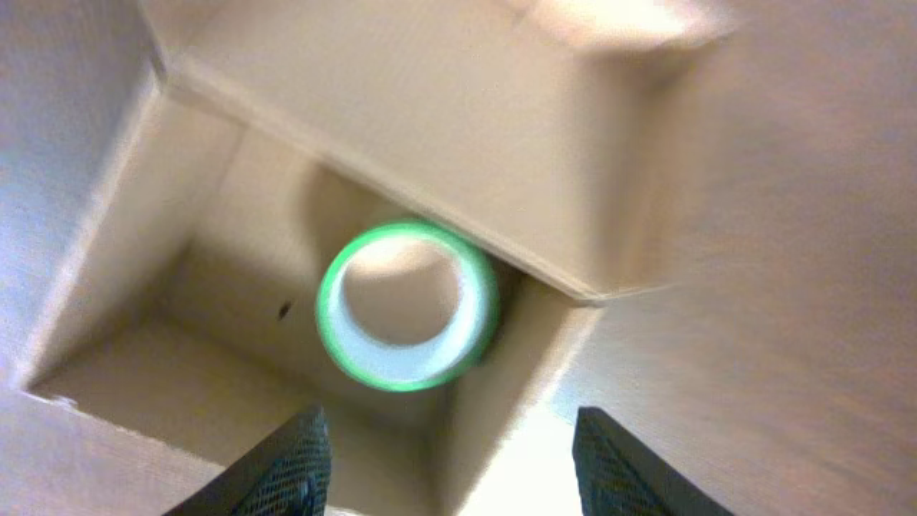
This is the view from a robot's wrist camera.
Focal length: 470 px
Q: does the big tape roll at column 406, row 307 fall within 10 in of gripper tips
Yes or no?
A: yes
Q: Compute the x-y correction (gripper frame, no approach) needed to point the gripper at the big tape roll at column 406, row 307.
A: left 1.3 in, down 3.4 in
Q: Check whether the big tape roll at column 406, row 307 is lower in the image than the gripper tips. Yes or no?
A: no
